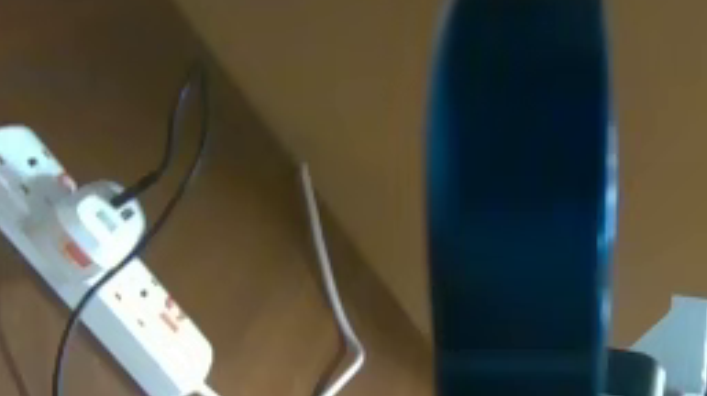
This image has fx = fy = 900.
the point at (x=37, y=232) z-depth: 24.1 inches
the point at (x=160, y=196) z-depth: 30.8 inches
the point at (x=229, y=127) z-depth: 36.7 inches
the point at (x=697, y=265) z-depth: 36.0 inches
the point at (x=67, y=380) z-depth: 23.5 inches
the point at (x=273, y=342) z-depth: 31.4 inches
